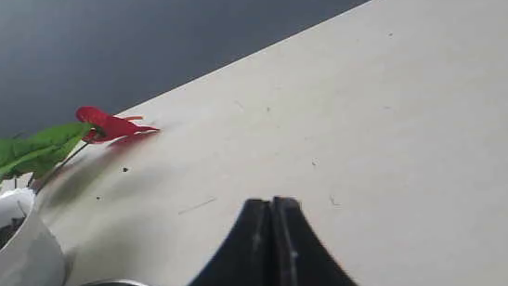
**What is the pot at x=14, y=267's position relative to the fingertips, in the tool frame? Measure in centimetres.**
left by 21.5 centimetres, down by 18.9 centimetres and forward by 21.9 centimetres

